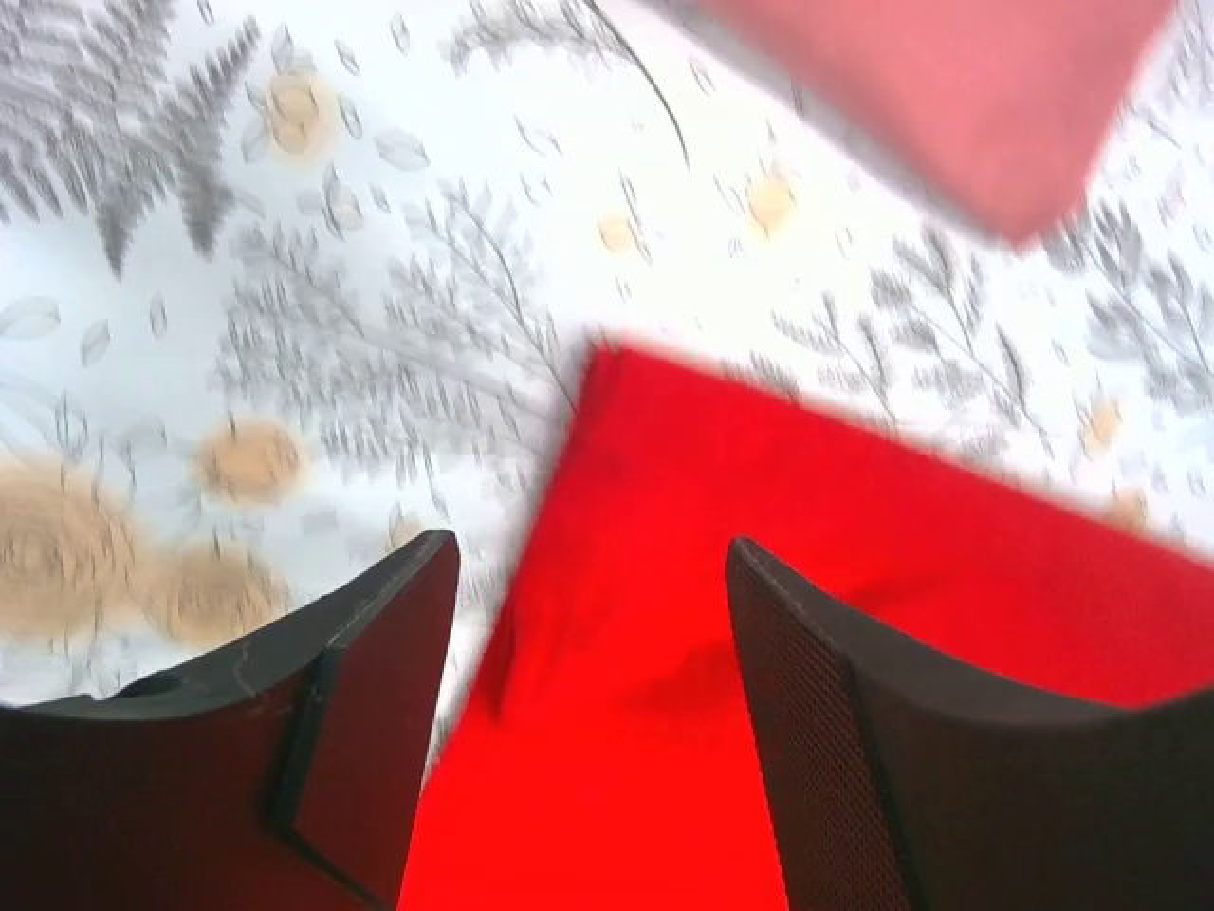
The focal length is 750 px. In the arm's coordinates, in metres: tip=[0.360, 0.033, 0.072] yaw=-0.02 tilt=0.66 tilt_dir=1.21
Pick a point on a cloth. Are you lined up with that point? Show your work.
Cloth: at (596, 782)
Spot straight below the gripper: (537, 480)
Offset right in the picture ≈ 0.016 m
Offset up in the picture ≈ -0.100 m
Picture right, in the arm's axes = (cos(yaw), sin(yaw)) = (cos(-0.02), sin(-0.02)) = (1.000, -0.020)
Picture up, in the arm's axes = (-sin(yaw), cos(yaw)) = (0.020, 1.000)
Move = offset right × picture right + offset up × picture up = 0.016 × (1.000, -0.020) + (-0.100) × (0.020, 1.000) = (0.014, -0.100) m
Target = tip + move = (0.360, 0.033) + (0.014, -0.100) = (0.374, -0.067) m
Length of the move = √(0.014² + (-0.100)²) = 0.101 m
Lined up (within 0.02 m)? 0.101 ≥ 0.02, so no
